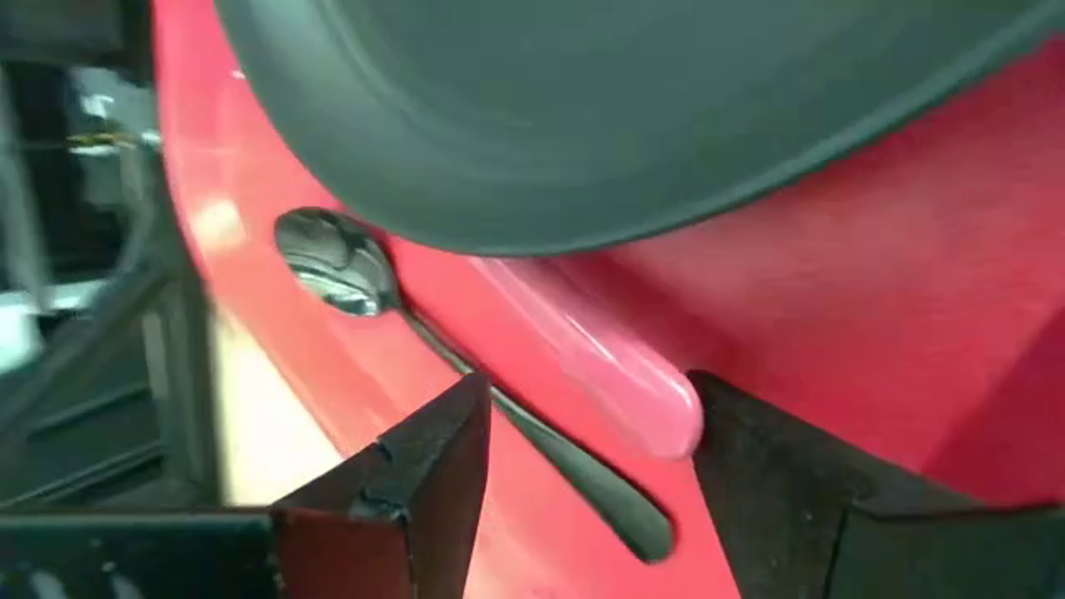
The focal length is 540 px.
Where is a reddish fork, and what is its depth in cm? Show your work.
Position in the image: (584, 360)
Endpoints: (565, 372), (617, 322)
Apparent size = √((617 − 565)² + (372 − 322)²) = 72 px
Physical size ≈ 1.6 cm
Depth = focal length × physical size ÷ apparent size = 540 × 1.6 ÷ 72 = 12.0 cm
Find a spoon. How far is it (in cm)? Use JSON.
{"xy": [340, 268], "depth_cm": 18.5}
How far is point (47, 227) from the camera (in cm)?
57.5
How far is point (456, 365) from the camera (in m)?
0.168
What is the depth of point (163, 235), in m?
0.329
